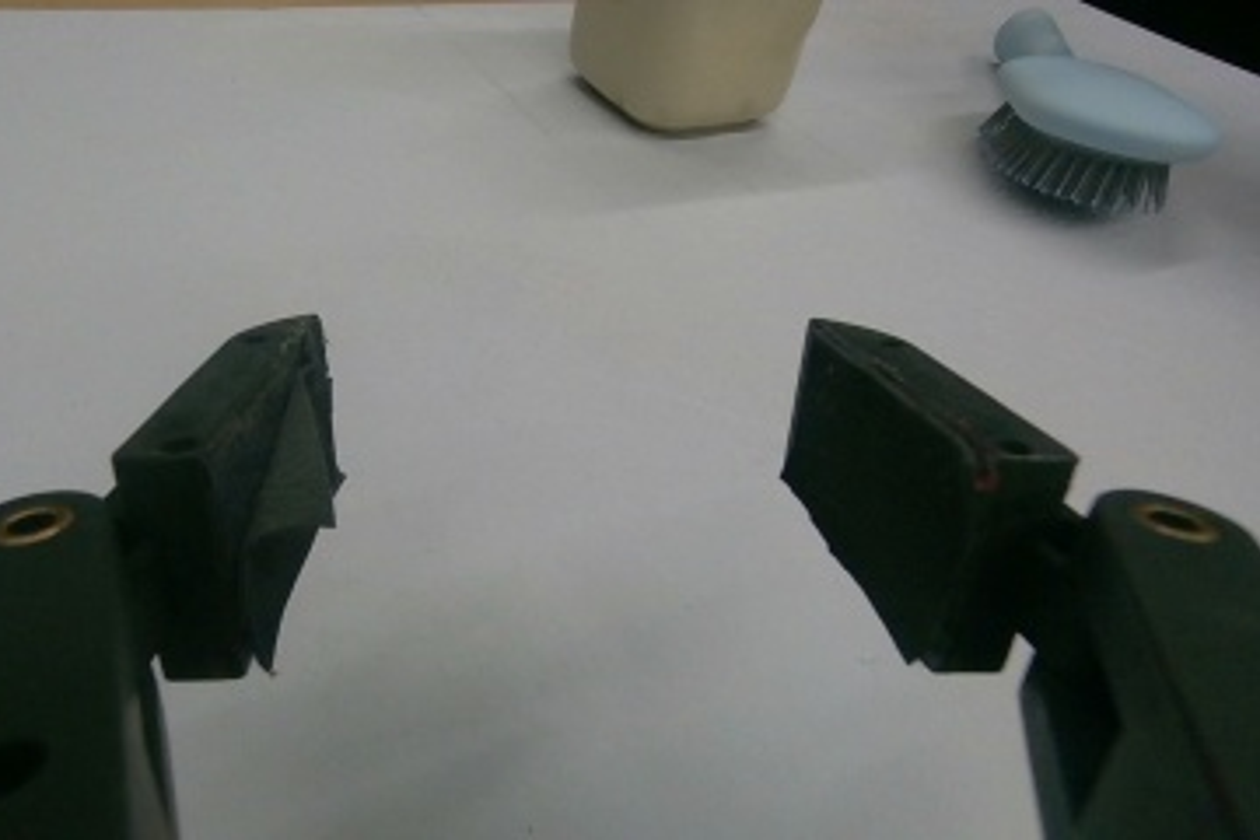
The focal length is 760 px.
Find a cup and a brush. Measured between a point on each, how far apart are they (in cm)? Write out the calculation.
Cup: at (694, 54), depth ≈ 29.2 cm
Brush: at (1100, 106), depth ≈ 29.0 cm
Offset across the image ≈ 15.8 cm
Depth offset = 29.2 − 29.0 = 0.2 cm
Total distance = √(offset across the image² + depth offset²) = √(15.8² + 0.2²) = 15.8 cm
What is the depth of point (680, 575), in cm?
16.4
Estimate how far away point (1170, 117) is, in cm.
28.5
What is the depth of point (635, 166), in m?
0.300
